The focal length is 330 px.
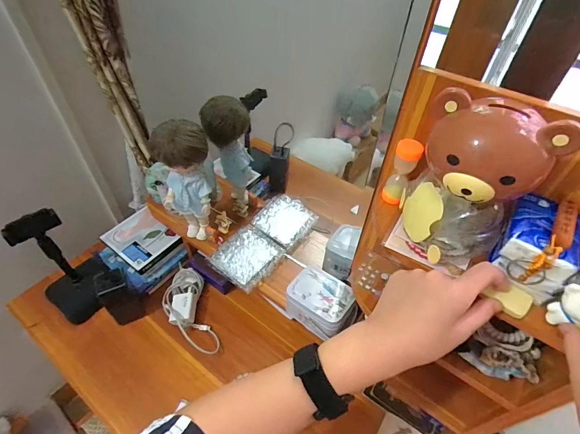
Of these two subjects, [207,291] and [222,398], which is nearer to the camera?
[222,398]

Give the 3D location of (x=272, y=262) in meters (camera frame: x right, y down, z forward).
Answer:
(-0.034, 0.088, 0.647)

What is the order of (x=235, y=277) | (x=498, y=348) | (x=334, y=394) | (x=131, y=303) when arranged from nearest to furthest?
1. (x=334, y=394)
2. (x=498, y=348)
3. (x=235, y=277)
4. (x=131, y=303)

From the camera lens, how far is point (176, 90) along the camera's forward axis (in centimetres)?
75.3

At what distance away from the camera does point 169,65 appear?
716 millimetres

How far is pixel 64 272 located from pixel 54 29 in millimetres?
510

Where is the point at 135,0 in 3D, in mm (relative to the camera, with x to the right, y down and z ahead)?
(-279, -392, 598)

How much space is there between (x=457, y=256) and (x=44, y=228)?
64.2 cm

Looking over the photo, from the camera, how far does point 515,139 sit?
251 mm

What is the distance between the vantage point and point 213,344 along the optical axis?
662mm

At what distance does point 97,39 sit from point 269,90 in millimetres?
532

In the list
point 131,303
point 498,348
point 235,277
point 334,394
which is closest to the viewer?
point 334,394

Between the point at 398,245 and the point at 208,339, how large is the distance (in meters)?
0.478

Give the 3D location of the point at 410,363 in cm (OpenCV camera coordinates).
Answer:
(10.0, 12.1, 27.4)

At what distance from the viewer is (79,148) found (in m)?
0.775

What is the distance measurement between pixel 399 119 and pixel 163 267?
59.2 centimetres

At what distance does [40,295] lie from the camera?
2.375ft

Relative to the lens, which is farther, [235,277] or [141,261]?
[141,261]

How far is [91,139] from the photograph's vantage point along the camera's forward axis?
2.629 feet

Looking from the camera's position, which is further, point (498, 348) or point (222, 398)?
point (498, 348)

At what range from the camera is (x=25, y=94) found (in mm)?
605

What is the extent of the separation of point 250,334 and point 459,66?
0.594m

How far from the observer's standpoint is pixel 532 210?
0.302 m
